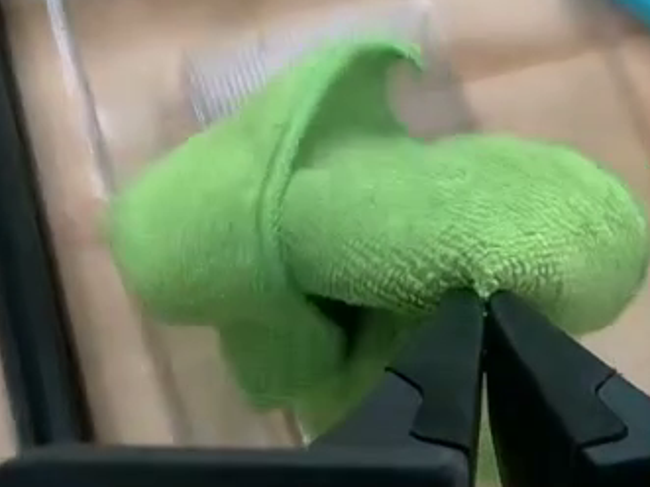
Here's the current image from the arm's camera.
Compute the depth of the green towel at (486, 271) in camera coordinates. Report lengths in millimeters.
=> It's roughly 106 mm from the lens.
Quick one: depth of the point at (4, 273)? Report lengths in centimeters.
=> I'd estimate 26.9 cm.
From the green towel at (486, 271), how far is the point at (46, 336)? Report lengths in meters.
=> Roughly 0.209 m in a straight line.
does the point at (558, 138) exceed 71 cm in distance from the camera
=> No.
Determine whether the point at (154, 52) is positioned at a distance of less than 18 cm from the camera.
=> No.
